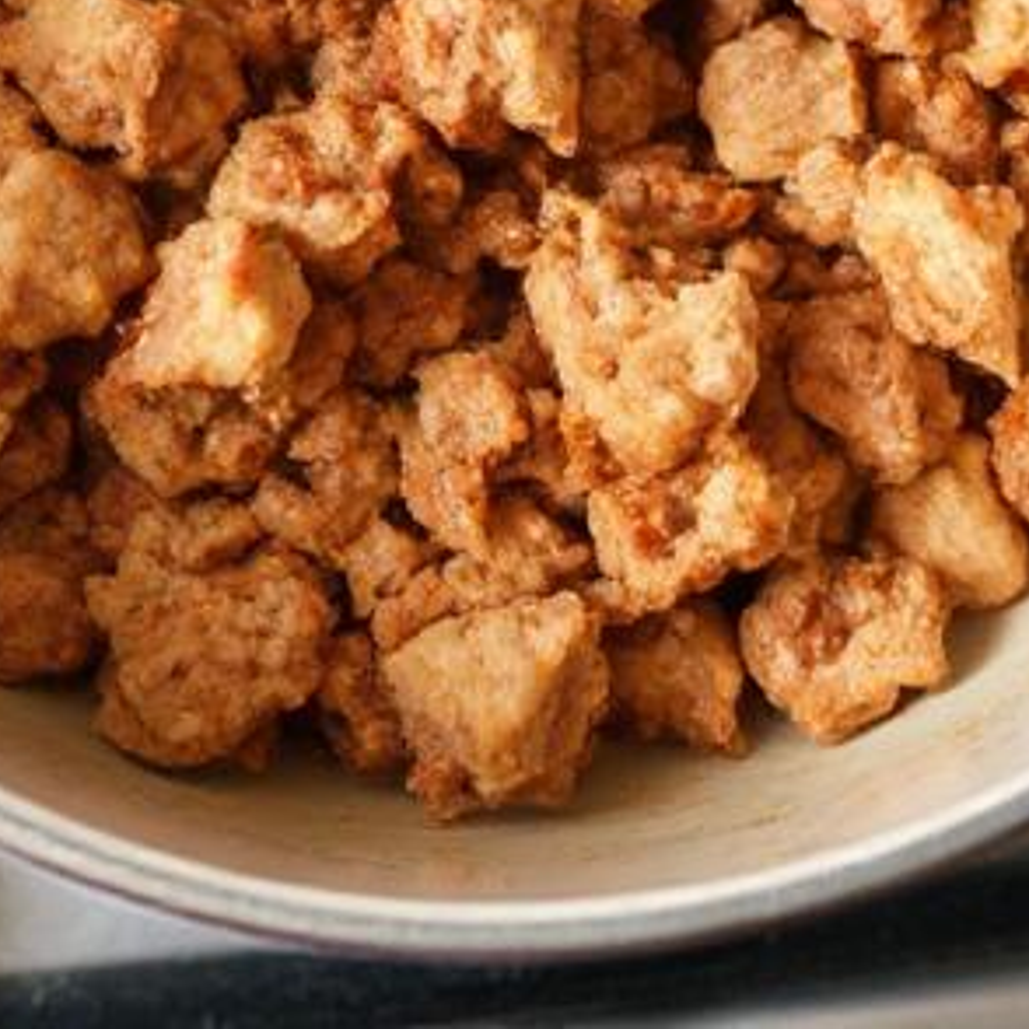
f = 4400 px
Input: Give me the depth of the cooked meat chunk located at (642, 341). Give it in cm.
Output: 46.1
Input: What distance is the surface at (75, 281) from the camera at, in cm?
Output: 46.4
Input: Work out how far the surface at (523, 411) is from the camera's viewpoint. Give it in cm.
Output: 47.1
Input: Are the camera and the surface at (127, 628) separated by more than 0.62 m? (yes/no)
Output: no
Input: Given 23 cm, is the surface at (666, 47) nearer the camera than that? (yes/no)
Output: no
